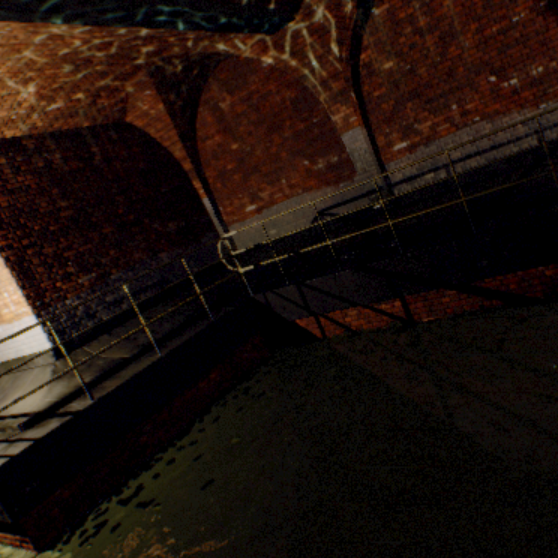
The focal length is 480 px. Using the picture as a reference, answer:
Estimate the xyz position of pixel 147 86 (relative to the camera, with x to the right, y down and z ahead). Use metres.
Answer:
(-2.58, -3.92, 10.10)

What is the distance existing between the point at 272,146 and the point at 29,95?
4.61 meters

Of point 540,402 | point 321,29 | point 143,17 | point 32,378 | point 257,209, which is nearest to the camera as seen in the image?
point 143,17

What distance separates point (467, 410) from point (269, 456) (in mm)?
3828

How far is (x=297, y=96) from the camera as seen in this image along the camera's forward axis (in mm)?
10067

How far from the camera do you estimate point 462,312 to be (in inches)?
289

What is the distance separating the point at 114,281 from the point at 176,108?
4076mm

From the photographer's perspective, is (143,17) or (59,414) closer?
(143,17)

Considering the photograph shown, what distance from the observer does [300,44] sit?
876 centimetres

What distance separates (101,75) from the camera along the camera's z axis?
9016 millimetres

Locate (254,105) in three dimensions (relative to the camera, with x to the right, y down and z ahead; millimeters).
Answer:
(-489, -3880, 10783)

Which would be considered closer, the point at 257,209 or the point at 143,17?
the point at 143,17

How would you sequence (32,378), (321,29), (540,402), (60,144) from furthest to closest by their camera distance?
(60,144)
(32,378)
(321,29)
(540,402)

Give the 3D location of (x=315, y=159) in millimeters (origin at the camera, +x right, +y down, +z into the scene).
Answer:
(853, -2618, 10402)

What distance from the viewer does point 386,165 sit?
9.50 metres

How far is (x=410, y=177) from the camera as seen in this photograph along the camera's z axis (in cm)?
930

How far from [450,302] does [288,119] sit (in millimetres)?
5492

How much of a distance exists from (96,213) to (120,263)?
1105mm

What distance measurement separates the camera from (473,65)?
784cm

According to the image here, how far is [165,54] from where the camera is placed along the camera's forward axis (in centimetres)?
905

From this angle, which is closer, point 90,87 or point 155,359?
point 155,359

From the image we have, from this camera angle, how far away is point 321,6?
26.2ft

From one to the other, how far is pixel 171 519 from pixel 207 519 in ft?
2.25
